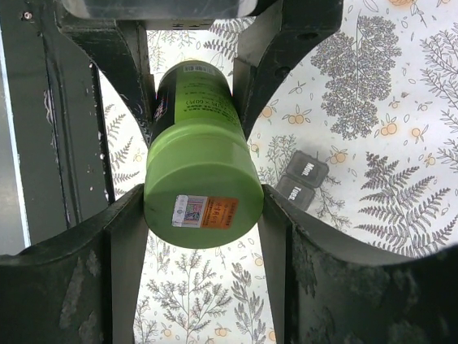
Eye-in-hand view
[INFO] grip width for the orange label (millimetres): 12
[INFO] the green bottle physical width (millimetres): 43
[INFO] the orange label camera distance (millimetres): 130
